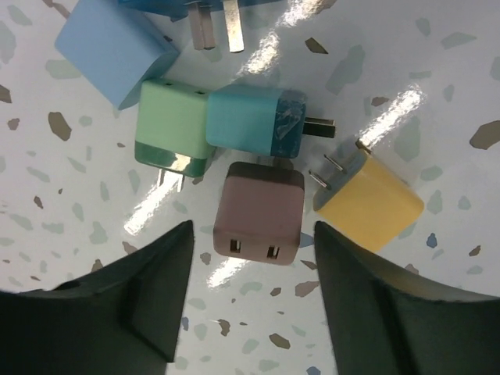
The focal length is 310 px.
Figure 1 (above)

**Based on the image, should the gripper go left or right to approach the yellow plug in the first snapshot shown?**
right

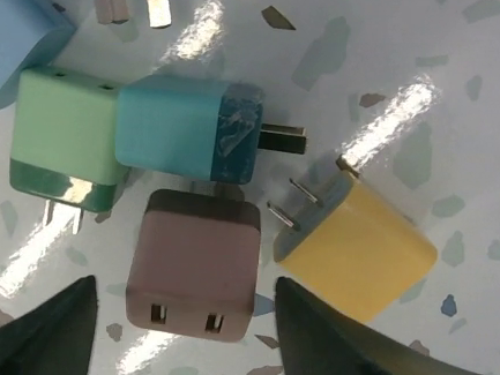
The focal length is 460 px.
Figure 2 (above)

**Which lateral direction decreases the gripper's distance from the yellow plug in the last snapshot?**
right

